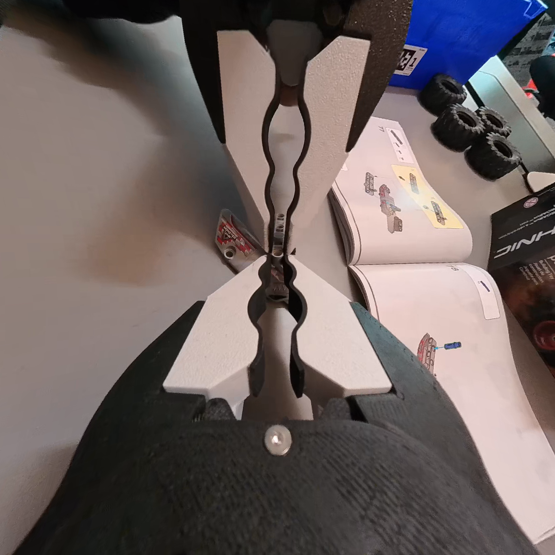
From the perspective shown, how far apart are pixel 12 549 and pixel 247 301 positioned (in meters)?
0.140

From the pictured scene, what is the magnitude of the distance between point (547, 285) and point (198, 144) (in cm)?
31.5

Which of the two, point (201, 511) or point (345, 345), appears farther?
point (345, 345)

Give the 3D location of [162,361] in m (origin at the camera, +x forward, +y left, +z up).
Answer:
(0.070, 0.035, -0.025)

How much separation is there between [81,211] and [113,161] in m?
0.047

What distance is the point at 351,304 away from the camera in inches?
3.66

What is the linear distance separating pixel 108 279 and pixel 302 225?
122mm

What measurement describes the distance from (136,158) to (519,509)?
361mm

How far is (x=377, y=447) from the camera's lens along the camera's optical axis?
0.049 metres

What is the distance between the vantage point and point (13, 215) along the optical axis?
142mm

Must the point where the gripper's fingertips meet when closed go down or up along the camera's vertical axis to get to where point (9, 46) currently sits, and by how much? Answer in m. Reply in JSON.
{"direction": "up", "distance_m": 0.170}

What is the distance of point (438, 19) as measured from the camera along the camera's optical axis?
256mm

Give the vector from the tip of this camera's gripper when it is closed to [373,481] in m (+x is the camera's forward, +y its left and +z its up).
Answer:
(-0.109, -0.018, -0.053)

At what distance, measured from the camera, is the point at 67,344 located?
12.5 cm

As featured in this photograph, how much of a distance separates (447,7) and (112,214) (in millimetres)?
391

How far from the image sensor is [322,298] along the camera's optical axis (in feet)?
0.314

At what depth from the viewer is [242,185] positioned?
0.416 ft

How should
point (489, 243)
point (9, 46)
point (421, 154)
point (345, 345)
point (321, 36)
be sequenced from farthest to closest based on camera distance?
point (421, 154) > point (489, 243) > point (9, 46) > point (321, 36) > point (345, 345)

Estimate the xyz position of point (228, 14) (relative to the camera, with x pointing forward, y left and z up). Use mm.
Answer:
(94, 20, 106)

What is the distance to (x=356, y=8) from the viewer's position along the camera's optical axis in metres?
0.091

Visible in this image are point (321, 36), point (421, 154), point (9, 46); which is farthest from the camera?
point (421, 154)

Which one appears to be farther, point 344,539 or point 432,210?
point 432,210

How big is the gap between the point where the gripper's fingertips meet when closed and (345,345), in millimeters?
88

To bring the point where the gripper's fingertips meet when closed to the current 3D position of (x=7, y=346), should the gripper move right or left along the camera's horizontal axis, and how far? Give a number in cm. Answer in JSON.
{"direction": "left", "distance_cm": 13.7}

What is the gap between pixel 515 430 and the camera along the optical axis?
0.172 m

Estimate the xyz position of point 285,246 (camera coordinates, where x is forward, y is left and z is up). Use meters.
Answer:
(0.146, -0.005, 0.019)

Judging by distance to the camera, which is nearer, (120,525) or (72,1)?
(120,525)
